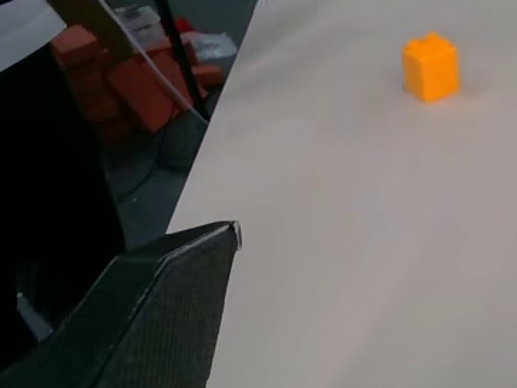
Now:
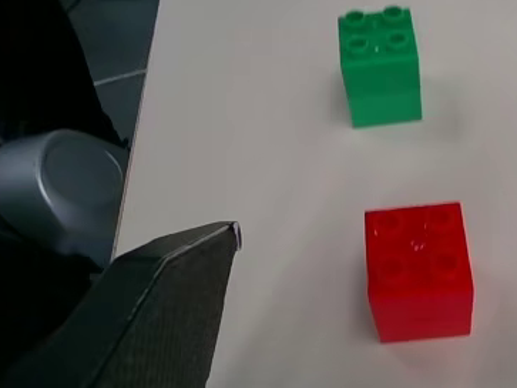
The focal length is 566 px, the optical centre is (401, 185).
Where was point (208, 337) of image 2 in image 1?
on the gripper
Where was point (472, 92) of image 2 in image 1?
[434, 364]
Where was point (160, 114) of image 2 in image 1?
hidden
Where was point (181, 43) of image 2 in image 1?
hidden
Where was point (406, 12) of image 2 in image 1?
moved
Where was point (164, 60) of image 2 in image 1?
hidden
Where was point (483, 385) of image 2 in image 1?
out of view
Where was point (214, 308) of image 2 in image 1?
on the gripper
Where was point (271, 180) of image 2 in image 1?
out of view
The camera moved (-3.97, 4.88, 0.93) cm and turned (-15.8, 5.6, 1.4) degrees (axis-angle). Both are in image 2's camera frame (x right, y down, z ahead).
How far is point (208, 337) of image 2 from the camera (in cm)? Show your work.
Match in image 1: it moves with the camera, so can't triangulate
Depth ~ 8.7 cm
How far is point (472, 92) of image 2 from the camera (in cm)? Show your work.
Match in image 1: (434, 364)
Lens distortion: small
Without the rotation = (434, 364) rotated by (15.8, -5.6, -1.4) degrees = (380, 202)
Parallax in y = 202 - 92 = 110 px
Pixels from centre = 202 - 185 = 17 px
Depth = (focal length * move down - pixels from centre * move ahead) / parallax = (566 * 4.88 - 17 * 0.93) / 110 = (2762.08 - 15.81) / 110 = 2746.27 / 110 = 25.0 cm
